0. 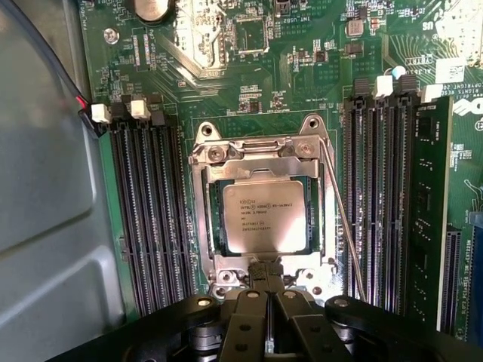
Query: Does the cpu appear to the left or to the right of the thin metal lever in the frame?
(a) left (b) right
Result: (a) left
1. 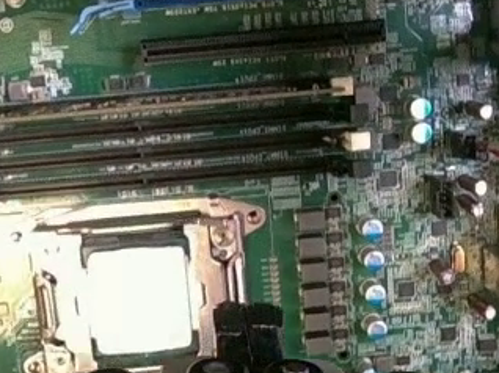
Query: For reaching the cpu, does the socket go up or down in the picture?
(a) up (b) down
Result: (b) down
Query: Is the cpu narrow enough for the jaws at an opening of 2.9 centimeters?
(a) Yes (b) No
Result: (b) No
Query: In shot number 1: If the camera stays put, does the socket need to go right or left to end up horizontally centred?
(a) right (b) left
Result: (a) right
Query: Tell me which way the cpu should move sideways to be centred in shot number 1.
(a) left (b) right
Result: (b) right
